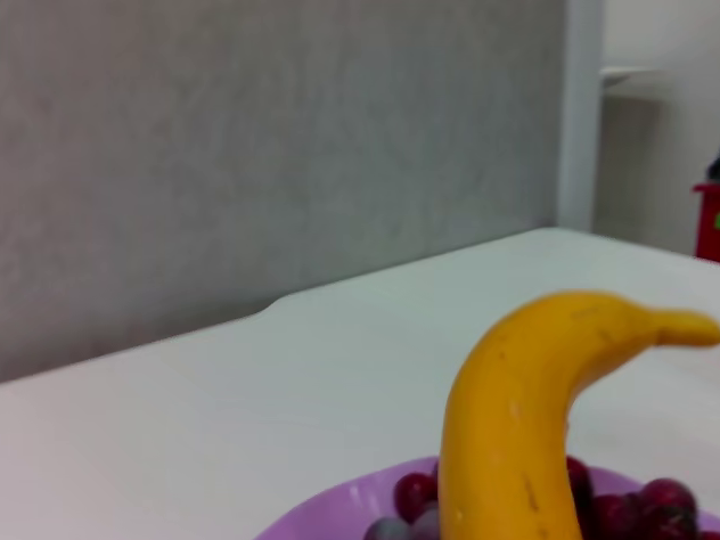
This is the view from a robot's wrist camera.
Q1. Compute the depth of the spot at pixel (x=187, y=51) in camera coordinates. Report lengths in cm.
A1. 51.2

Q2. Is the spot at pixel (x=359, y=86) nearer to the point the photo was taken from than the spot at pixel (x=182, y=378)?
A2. no

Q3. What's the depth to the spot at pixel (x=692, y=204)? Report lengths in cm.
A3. 107.8

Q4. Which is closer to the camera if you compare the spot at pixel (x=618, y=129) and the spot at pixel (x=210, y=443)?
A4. spot at pixel (x=210, y=443)

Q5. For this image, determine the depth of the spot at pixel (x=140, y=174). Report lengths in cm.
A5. 51.7

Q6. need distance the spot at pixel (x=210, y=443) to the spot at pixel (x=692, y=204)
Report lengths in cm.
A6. 92.0

